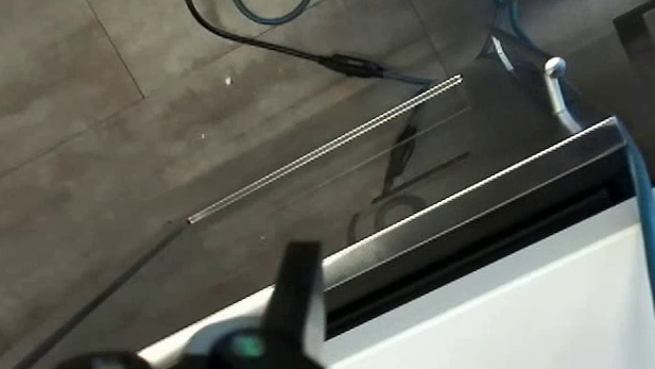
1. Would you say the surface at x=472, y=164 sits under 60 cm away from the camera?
Yes
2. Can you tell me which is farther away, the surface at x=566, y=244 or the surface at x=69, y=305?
The surface at x=69, y=305
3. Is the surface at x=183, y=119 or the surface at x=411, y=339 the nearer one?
The surface at x=411, y=339
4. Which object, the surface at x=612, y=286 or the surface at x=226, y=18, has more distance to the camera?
The surface at x=226, y=18
